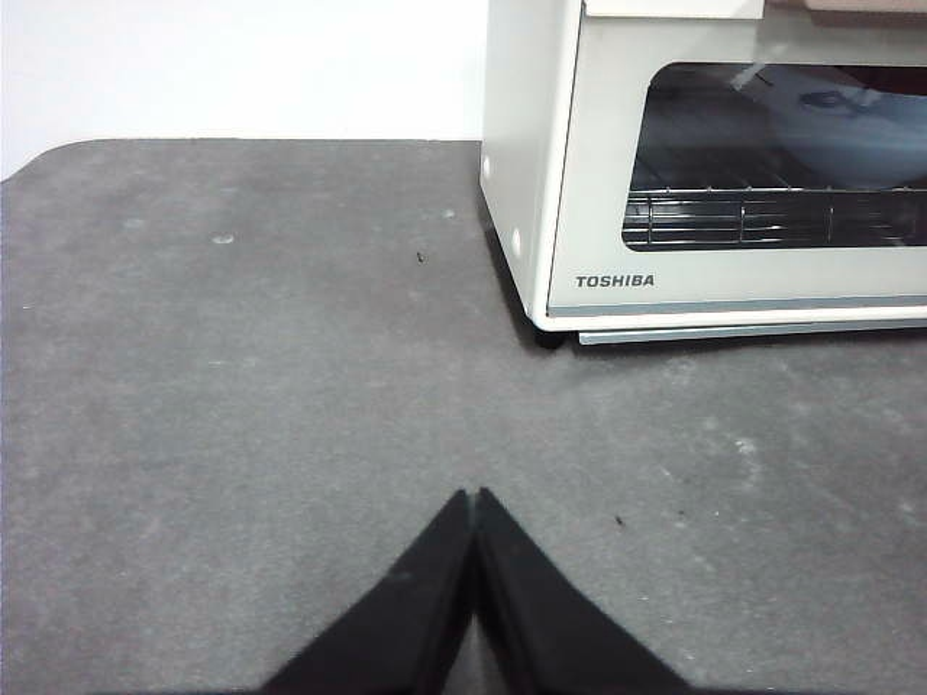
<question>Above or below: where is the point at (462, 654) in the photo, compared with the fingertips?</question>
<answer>below</answer>
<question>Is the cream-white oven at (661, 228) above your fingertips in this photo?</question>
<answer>yes</answer>
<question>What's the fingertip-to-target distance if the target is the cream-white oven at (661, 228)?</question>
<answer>238 millimeters</answer>
